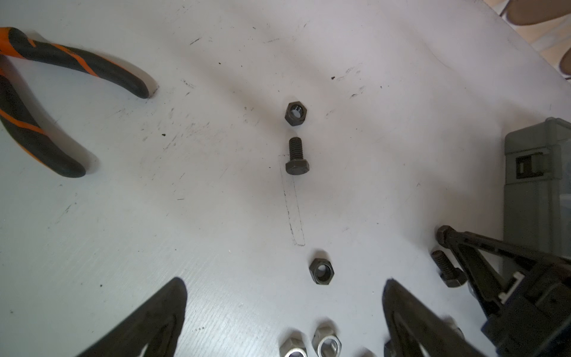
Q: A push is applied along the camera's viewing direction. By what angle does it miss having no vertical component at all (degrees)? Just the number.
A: 76
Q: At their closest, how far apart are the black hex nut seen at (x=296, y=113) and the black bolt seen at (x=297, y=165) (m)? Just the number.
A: 0.016
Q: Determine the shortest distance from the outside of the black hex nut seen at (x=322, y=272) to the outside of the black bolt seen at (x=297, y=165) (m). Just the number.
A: 0.080
